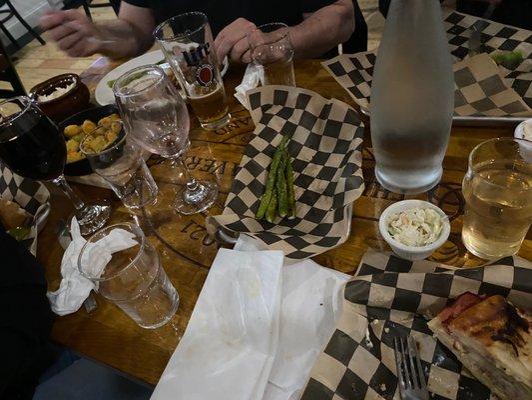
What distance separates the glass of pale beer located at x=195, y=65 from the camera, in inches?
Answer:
30.1 inches
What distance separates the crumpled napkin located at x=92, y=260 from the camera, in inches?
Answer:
24.5 inches
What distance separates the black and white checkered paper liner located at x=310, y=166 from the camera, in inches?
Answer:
28.2 inches
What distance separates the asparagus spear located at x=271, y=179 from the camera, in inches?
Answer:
27.3 inches
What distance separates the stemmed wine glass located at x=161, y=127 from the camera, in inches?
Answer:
27.5 inches
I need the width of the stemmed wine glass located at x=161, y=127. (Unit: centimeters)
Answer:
6.6 centimeters
